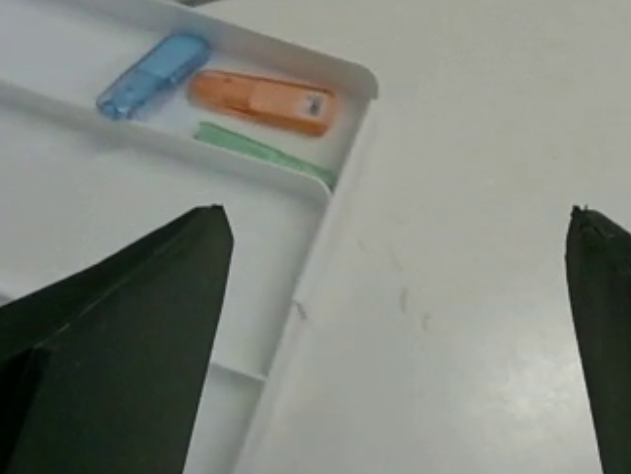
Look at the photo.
Query: If a line-scan sensor read this frame column by column starting from the right edge, which would it capture first, the orange marker at column 263, row 102 or the blue marker at column 153, row 73?
[A] the blue marker [B] the orange marker
Result: B
Query: A vertical partition drawn in the image halfway between the blue marker at column 153, row 73 and the orange marker at column 263, row 102 splits the picture in two. Which part holds the orange marker at column 263, row 102: right or left?
[A] right [B] left
Result: A
